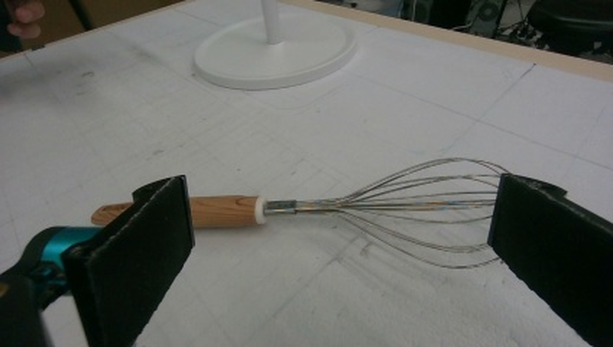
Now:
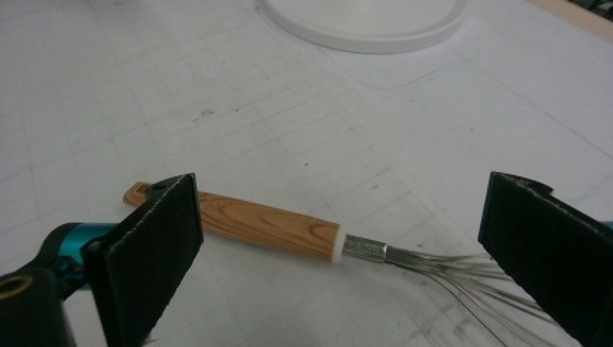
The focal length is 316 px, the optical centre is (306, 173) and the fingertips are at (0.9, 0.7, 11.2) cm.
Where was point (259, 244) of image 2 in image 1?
[201, 225]
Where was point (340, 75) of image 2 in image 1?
[262, 106]
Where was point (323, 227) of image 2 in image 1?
[246, 199]
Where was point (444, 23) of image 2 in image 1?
[339, 54]
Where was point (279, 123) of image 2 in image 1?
[216, 147]
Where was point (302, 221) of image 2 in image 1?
[230, 198]
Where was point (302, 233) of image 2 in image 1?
[230, 205]
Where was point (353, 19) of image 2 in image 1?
[269, 65]
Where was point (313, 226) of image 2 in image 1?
[238, 199]
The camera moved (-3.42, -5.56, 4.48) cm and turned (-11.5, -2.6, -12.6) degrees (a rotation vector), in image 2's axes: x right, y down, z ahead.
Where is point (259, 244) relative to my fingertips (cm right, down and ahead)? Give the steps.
In image 1: (201, 225)
Lens distortion: small
Corrected for the turn = (201, 225) rotated by (11.5, 2.6, 12.6) degrees = (215, 139)
Disparity in y = 139 - 244 = -105 px
Pixels from centre = 139 - 173 = -34 px
Depth = (focal length * move down - pixels from centre * move ahead) / disparity = (316 * (-5.56) - (-34) * 4.48) / (-105) = (-1756.96 - (-152.32)) / (-105) = -1604.64 / (-105) = 15.3 cm
Right of the camera = (x - centre x) * depth / focal length = (259 - 306) * 15.3 / 316 = -2.3 cm
Down from the camera = (y - centre y) * depth / focal length = (244 - 173) * 15.3 / 316 = 3.4 cm
From the fingertips = (right, down, depth) - fingertips = (-2.3, 3.4, 15.3) - (0.9, 0.7, 11.2) = (-3.2, 2.7, 4.1) cm
Between the fingers? no
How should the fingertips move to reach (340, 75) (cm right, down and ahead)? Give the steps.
In image 1: (262, 106)
Lens distortion: small
Corrected for the turn = (262, 106) rotated by (11.5, 2.6, 12.6) degrees = (298, 30)
Disparity in y = 30 - 75 = -45 px
Pixels from centre = 30 - 173 = -143 px
Depth = (focal length * move down - pixels from centre * move ahead) / disparity = (316 * (-5.56) - (-143) * 4.48) / (-45) = (-1756.96 - (-640.64)) / (-45) = -1116.32 / (-45) = 24.8 cm
Right of the camera = (x - centre x) * depth / focal length = (340 - 306) * 24.8 / 316 = 2.7 cm
Down from the camera = (y - centre y) * depth / focal length = (75 - 173) * 24.8 / 316 = -7.7 cm
From the fingertips = (right, down, depth) - fingertips = (2.7, -7.7, 24.8) - (0.9, 0.7, 11.2) = (1.8, -8.4, 13.6) cm
Between the fingers? no
